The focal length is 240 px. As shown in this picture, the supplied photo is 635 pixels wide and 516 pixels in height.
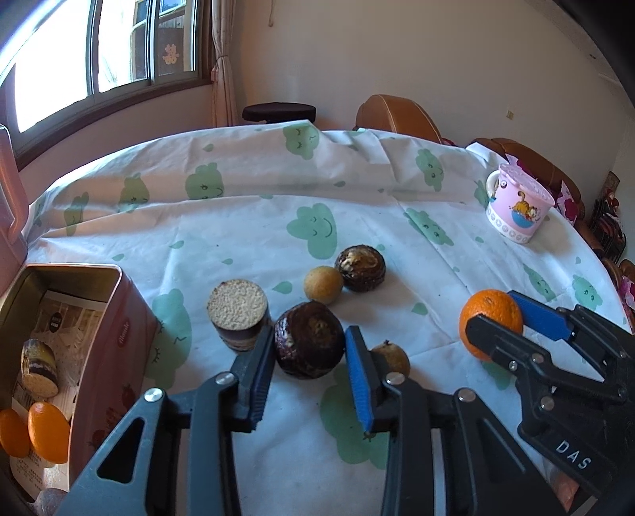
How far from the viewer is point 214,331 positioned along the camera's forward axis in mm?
140

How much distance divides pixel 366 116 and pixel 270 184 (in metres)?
1.590

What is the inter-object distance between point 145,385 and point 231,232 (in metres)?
0.144

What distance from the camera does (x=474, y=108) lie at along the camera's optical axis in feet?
5.200

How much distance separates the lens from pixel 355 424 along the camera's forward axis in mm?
107

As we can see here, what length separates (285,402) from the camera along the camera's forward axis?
0.374 feet

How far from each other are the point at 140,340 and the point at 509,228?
0.410 m

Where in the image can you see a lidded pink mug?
(516,205)

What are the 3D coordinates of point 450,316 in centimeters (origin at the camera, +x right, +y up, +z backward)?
(10.4, -3.4, -15.7)

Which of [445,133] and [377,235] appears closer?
[377,235]

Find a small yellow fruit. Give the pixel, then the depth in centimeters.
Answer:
(323, 283), 15.1 centimeters

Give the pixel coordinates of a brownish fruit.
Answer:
(391, 355)

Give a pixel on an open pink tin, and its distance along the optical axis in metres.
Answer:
(118, 317), 0.095 metres

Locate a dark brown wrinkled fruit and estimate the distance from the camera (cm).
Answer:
(308, 346), 10.4 cm

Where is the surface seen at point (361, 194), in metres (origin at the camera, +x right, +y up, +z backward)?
(0.058, 0.087, -0.262)

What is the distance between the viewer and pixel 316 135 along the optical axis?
25.8 cm

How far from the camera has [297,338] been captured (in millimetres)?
104

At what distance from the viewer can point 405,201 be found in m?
0.271

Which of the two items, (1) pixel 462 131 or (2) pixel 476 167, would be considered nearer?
(2) pixel 476 167

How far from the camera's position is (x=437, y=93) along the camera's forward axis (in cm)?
159.3

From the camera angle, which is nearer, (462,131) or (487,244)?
(487,244)

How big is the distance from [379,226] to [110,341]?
224 millimetres
